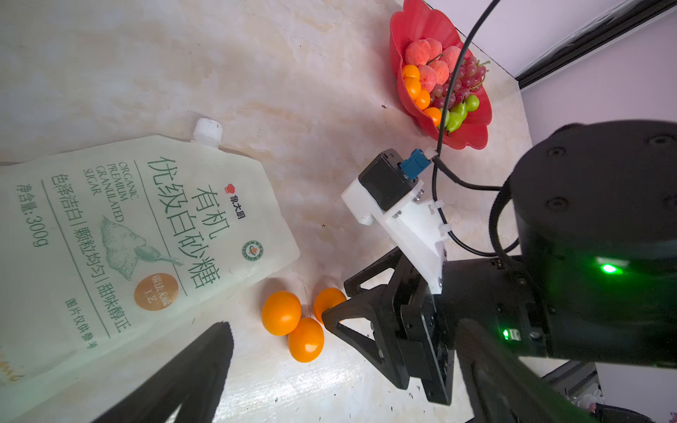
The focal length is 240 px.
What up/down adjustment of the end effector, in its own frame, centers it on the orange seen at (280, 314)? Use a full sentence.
In gripper coordinates, the vertical correction needed to align with the orange seen at (280, 314) is 76 mm down.

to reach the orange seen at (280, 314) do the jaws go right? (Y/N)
N

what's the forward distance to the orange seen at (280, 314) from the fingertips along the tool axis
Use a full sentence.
The forward offset of the orange seen at (280, 314) from the gripper's fingertips along the tool axis is 72 mm.

